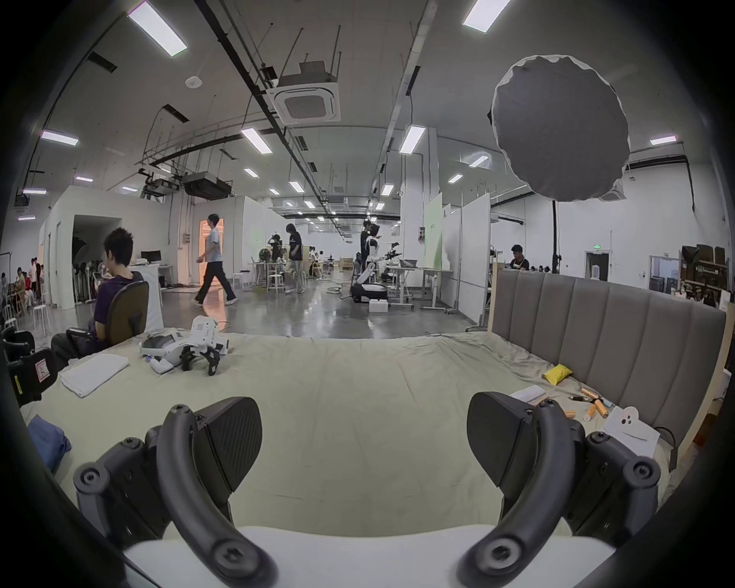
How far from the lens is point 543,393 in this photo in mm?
474

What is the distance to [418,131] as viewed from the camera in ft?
10.858

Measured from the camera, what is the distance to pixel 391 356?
0.839 meters

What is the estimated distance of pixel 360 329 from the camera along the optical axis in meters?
2.694

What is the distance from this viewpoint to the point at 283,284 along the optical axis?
17.857ft

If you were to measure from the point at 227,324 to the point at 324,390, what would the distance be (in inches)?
105.44

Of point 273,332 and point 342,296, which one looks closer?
point 273,332

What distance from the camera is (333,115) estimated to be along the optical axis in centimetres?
273.9

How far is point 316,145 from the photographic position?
5.995m

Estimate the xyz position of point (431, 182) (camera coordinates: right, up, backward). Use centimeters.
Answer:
(184.3, 323.9, -556.8)

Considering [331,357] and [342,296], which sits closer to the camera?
[331,357]

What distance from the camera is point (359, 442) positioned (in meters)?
0.392

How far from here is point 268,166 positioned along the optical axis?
607.1cm

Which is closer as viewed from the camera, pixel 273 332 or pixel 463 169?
pixel 273 332

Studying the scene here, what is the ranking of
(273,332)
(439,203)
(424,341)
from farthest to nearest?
(439,203), (273,332), (424,341)

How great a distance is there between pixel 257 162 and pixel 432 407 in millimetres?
8091

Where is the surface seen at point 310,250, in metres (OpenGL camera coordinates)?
(-1.871, 1.442, -6.900)

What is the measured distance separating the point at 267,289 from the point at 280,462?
5434 millimetres

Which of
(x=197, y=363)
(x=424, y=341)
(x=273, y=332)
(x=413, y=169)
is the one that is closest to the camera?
(x=197, y=363)

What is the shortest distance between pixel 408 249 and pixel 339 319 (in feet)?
11.162

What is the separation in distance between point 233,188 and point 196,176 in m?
1.711

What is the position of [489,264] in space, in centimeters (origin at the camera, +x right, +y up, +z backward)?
(152.3, 37.2, -243.6)

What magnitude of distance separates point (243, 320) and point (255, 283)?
3.650 m
